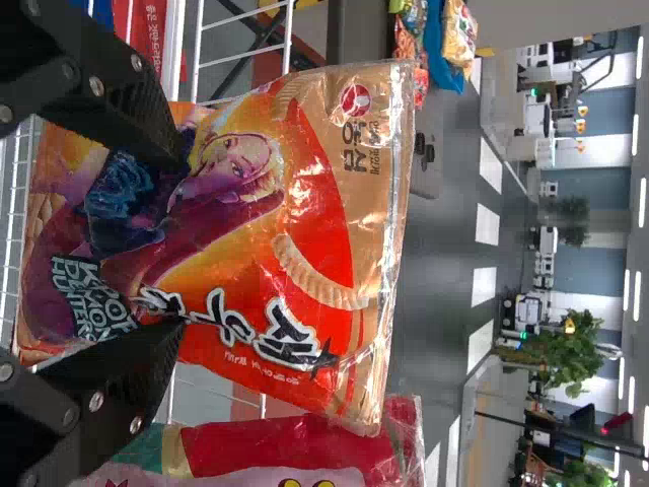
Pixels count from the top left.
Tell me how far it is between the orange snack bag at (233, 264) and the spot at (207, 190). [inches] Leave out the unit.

1.2

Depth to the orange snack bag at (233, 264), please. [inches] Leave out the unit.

6.1

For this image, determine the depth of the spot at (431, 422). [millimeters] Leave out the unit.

4254

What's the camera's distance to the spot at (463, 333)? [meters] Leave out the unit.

5.149

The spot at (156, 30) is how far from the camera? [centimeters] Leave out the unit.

28.1

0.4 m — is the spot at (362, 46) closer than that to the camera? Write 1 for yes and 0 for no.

0

